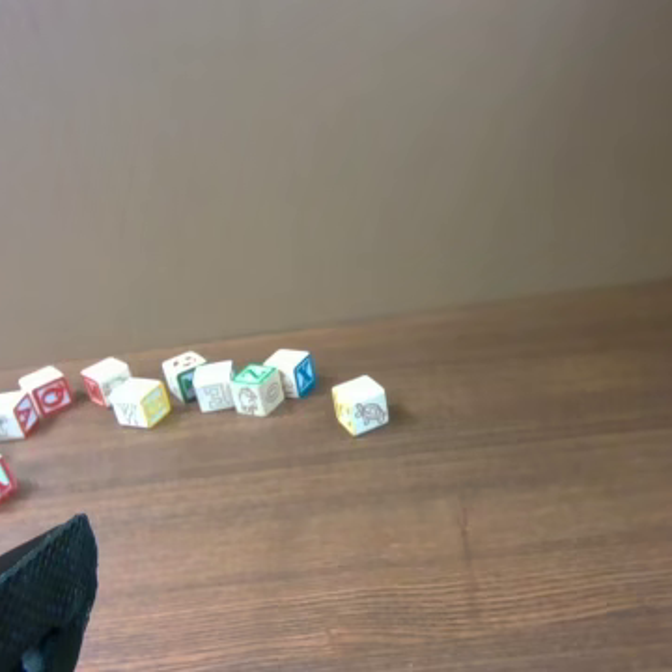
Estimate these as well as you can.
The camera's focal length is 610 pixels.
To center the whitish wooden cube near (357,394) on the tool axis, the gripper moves 2.8cm left and 15.6cm down.
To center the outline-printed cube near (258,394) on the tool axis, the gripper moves 10.8cm left and 17.3cm down.
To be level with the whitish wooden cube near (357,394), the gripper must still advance 31.9cm.
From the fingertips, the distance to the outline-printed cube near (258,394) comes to 40.2cm.
